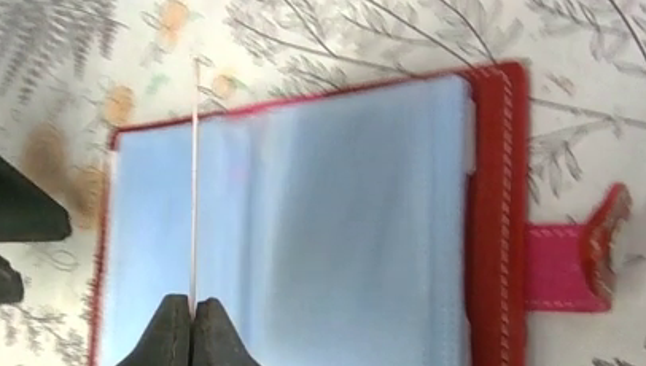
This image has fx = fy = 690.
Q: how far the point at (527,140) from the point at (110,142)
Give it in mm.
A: 165 millimetres.
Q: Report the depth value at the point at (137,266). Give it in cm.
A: 24.0 centimetres.
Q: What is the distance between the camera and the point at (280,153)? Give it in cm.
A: 21.2 centimetres.
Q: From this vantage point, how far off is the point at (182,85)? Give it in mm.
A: 256 millimetres.
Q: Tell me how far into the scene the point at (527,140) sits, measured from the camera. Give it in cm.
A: 18.1 centimetres.
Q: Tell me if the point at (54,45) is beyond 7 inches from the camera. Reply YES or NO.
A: YES.
